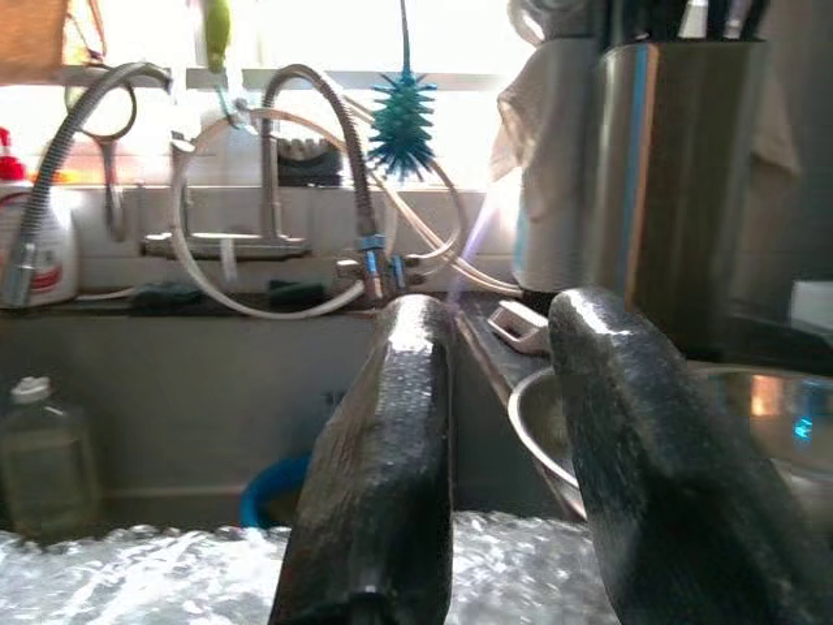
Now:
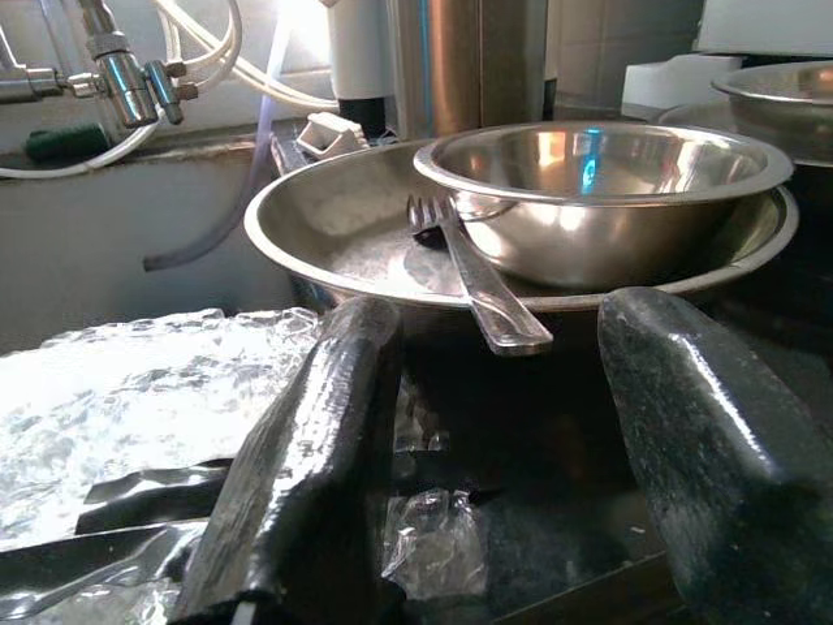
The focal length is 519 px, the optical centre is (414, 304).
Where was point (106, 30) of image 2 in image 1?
[372, 233]
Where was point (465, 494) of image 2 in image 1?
out of view
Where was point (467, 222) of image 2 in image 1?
hidden
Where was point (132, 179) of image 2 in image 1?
[336, 327]
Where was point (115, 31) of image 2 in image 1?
[377, 234]
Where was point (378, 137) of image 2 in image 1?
hidden
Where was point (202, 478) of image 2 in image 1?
out of view
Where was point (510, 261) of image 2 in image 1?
hidden
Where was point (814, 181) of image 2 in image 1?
out of view
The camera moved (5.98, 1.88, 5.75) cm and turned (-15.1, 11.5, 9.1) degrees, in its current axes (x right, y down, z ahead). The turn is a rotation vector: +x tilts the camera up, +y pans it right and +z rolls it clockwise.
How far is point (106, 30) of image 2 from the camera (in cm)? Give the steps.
In image 1: (372, 233)
Lens distortion: small
With the camera's turn undone = (372, 233) rotated by (15.1, -11.5, -9.1) degrees = (232, 96)
Shift in x = 232 - 106 = 126 px
Pixels from centre = 232 - 414 = -182 px
Depth = (focal length * move right - pixels from centre * move ahead) / shift = (519 * 5.98 - (-182) * 5.75) / 126 = (3103.62 - (-1046.5)) / 126 = 4150.12 / 126 = 32.9 cm
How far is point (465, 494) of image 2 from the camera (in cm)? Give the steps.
In image 1: out of view, so can't triangulate
Depth by eye ~ 10.7 cm
